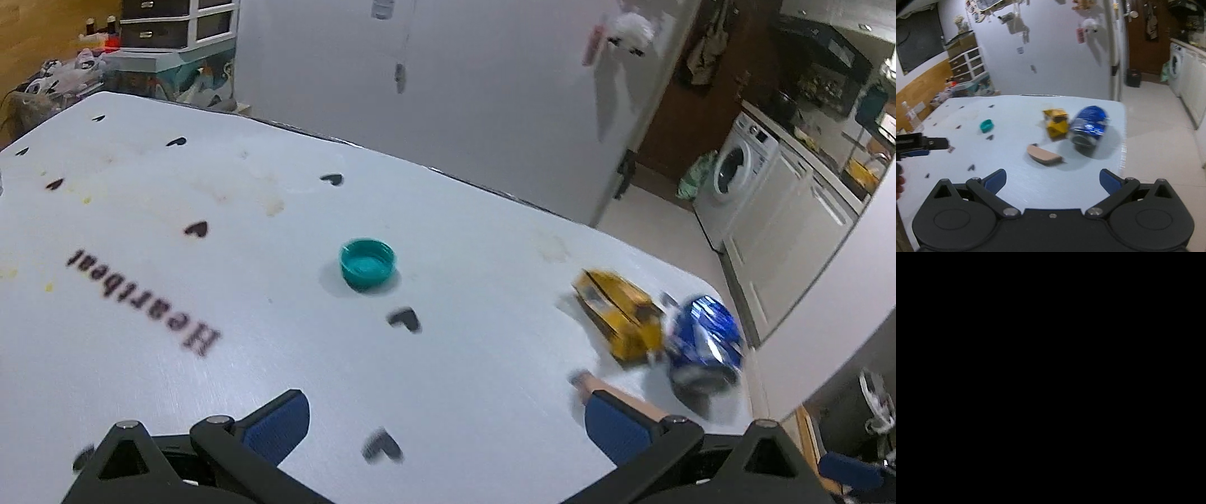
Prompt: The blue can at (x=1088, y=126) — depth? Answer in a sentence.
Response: I'd estimate 29.2 centimeters.

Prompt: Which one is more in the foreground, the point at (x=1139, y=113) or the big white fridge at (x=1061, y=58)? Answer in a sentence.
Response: It's the big white fridge at (x=1061, y=58).

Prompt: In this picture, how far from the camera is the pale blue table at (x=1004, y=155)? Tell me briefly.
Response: Estimated at 35.0 centimeters.

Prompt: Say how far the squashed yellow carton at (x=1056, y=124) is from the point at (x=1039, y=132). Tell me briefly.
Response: Approximately 6.5 centimeters.

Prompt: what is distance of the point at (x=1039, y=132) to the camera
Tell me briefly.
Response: Around 39.0 centimeters.

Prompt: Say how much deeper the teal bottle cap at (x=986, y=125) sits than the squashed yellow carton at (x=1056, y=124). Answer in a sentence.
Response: It's 11.7 centimeters farther away.

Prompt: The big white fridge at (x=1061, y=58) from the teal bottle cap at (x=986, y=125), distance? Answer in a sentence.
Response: That's roughly 73.1 centimeters.

